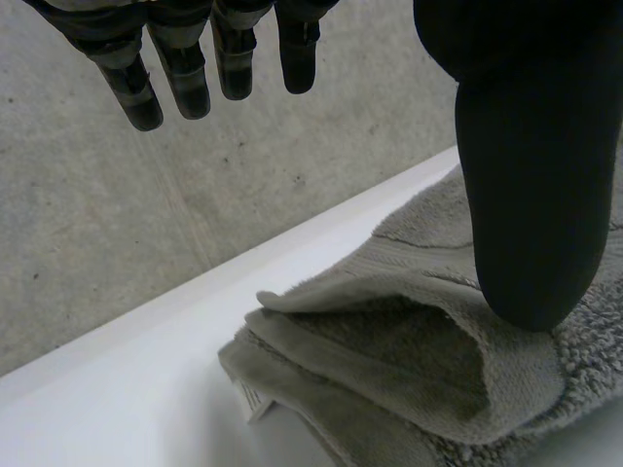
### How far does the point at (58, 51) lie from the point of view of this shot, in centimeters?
51.5 cm.

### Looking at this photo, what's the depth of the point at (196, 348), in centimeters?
40.5 cm.

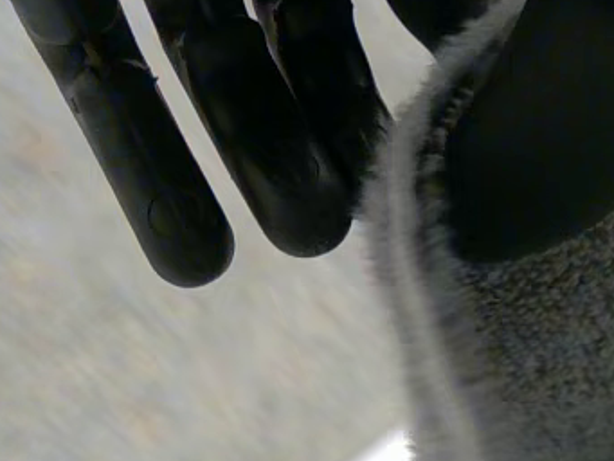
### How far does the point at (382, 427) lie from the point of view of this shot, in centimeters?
68.9 cm.

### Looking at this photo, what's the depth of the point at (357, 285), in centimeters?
69.3 cm.

